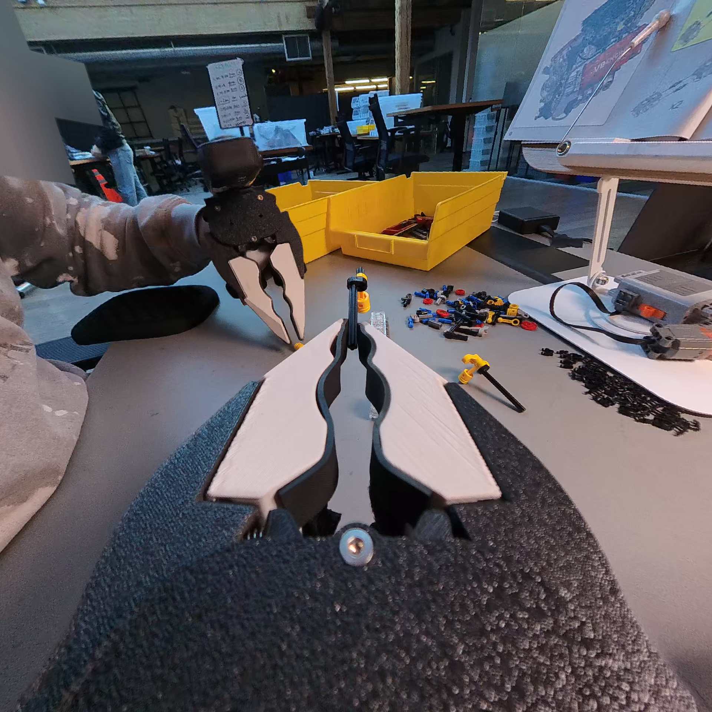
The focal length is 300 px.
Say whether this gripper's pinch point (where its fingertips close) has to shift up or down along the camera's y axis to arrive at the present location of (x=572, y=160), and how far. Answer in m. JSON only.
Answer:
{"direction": "up", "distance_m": 0.164}

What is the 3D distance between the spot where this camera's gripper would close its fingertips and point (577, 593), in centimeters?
12.2

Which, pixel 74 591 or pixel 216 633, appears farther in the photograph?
pixel 74 591

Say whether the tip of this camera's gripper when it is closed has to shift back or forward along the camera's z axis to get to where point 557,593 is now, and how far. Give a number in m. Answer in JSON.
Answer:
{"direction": "back", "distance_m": 0.106}

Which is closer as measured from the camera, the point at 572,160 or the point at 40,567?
the point at 40,567

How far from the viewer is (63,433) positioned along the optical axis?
0.802 feet

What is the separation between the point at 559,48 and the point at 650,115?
0.456ft

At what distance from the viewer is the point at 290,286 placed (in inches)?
12.49

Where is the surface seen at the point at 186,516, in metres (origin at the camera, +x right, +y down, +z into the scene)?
(-0.034, 0.032, 0.060)

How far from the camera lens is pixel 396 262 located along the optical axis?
50.6cm

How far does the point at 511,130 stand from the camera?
33.5 centimetres

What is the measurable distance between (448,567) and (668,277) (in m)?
0.417

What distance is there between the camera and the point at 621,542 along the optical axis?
165 millimetres

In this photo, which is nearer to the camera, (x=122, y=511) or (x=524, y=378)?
(x=122, y=511)

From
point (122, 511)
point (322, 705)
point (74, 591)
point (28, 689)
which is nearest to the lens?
point (322, 705)

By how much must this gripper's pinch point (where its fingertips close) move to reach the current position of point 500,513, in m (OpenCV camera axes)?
(0.029, 0.047, -0.092)

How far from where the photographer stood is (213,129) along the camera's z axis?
2438 mm

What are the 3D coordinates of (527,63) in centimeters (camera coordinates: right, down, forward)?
(235.7, -402.7, 411.4)

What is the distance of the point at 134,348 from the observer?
0.372m

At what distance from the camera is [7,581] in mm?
176

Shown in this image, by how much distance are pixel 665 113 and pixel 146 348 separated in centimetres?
53.9

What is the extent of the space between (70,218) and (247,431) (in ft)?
1.477

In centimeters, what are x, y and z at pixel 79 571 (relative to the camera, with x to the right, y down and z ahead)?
(-16.3, 12.7, 17.7)

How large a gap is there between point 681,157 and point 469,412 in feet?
0.904

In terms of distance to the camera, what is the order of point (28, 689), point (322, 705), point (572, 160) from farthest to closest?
point (572, 160)
point (28, 689)
point (322, 705)

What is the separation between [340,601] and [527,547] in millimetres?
36

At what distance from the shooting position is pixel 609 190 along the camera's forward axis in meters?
0.294
